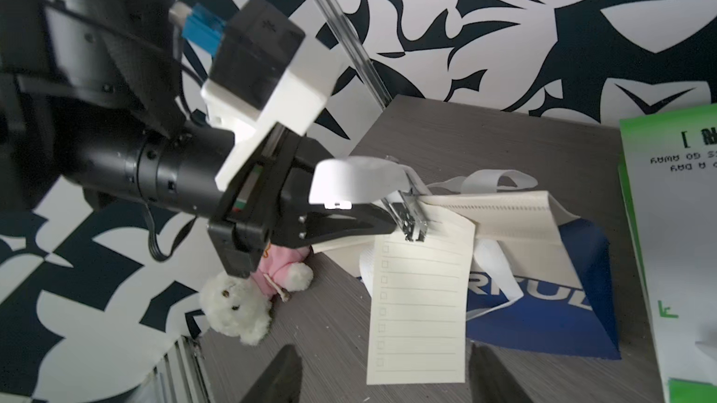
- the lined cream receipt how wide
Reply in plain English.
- 6.6 cm, roughly.
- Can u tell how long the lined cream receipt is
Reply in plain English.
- Roughly 11.7 cm at its longest.
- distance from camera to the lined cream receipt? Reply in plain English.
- Roughly 22.1 cm from the viewpoint.
